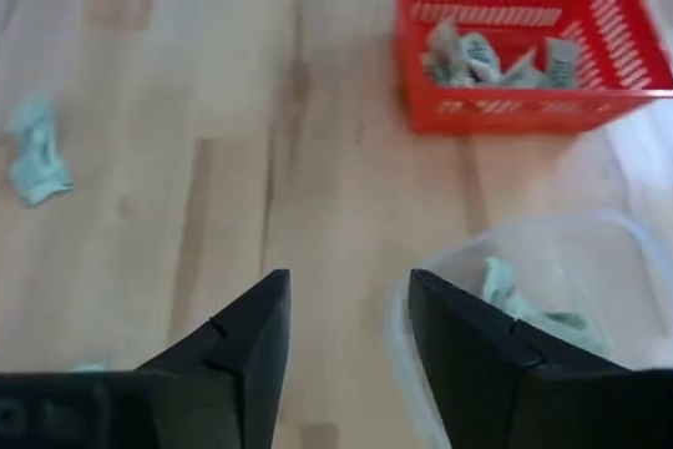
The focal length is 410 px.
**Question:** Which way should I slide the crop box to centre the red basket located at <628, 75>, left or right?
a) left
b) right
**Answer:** b) right

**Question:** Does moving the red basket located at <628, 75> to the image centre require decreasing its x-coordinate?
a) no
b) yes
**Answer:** b) yes

